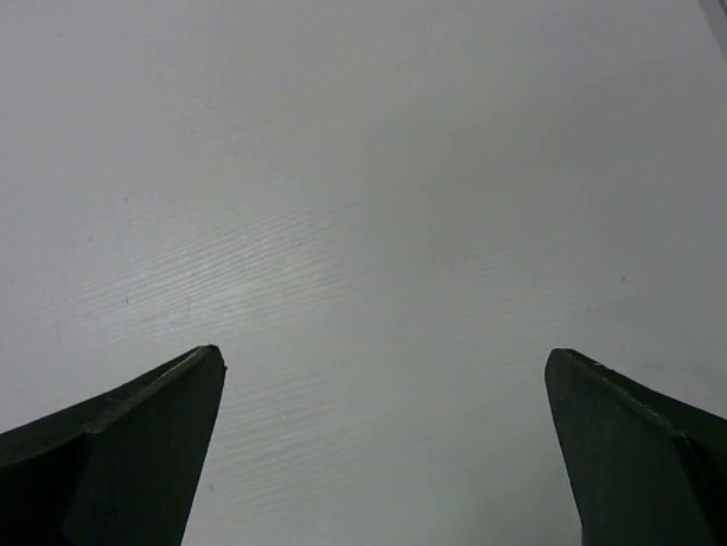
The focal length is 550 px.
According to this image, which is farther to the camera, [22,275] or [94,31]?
[94,31]

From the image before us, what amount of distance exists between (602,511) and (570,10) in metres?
0.33

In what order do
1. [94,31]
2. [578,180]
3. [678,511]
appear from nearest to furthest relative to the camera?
[678,511] → [578,180] → [94,31]

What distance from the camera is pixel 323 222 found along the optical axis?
34.2 cm

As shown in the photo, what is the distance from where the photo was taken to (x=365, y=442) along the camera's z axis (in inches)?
12.38

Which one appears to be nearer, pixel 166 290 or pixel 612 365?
pixel 612 365

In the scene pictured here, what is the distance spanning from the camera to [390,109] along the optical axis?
34.7 cm

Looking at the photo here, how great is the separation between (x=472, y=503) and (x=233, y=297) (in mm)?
186

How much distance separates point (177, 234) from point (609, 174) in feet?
0.88

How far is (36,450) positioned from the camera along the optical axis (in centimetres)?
8.0

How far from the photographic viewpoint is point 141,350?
34.7 cm

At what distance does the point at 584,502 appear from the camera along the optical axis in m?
0.12

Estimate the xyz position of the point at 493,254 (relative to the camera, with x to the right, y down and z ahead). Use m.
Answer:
(0.077, -0.011, 0.321)

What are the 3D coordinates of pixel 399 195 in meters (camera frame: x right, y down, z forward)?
(0.022, -0.047, 0.337)

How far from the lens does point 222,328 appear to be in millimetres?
341

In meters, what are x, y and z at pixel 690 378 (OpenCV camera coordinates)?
(0.178, 0.057, 0.291)

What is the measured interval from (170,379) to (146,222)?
0.27 meters

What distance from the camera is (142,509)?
0.10 meters

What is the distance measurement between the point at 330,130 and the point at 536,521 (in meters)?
0.26

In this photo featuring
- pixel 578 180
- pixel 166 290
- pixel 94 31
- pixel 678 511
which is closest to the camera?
pixel 678 511

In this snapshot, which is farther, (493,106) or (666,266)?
(493,106)

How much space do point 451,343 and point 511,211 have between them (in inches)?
3.38

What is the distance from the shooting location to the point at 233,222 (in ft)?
1.16
